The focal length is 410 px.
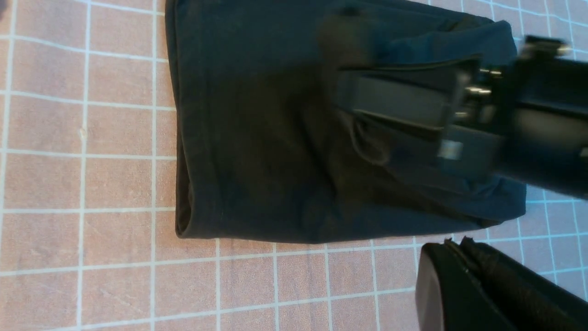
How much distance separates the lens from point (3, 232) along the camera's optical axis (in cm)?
27.3

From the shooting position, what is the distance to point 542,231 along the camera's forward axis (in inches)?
18.27

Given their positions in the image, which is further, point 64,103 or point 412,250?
point 412,250

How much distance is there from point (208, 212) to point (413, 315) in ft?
0.71

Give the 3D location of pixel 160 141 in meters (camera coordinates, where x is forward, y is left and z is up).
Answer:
(0.324, 0.105, 0.022)

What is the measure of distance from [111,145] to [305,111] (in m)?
0.16

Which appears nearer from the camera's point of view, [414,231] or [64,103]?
[64,103]

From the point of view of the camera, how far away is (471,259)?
0.10 m

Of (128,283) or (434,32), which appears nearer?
(128,283)

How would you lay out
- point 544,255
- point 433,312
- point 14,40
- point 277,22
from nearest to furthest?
point 433,312 < point 14,40 < point 277,22 < point 544,255

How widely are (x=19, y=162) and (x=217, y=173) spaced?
134 millimetres

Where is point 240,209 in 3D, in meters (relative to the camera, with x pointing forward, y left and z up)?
(0.330, 0.044, -0.031)

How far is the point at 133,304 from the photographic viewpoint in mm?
301

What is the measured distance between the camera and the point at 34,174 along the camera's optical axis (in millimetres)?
289

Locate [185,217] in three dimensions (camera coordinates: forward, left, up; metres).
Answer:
(0.317, 0.084, -0.036)

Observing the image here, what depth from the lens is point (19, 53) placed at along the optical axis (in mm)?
290

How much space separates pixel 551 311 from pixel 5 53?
34.0cm

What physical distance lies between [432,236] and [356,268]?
9.1 centimetres

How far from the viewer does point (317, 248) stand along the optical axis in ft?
1.19

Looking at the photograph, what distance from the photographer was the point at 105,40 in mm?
321

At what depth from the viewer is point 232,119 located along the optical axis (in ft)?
1.12

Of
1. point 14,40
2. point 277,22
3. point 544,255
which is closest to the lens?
point 14,40

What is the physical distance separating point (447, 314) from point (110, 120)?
29.3cm
